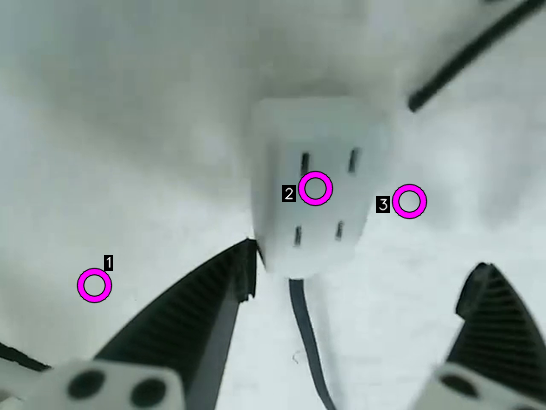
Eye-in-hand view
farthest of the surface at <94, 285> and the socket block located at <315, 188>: The surface at <94, 285>.
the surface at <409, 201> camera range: 122 millimetres.
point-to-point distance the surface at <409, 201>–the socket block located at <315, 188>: 36 millimetres.
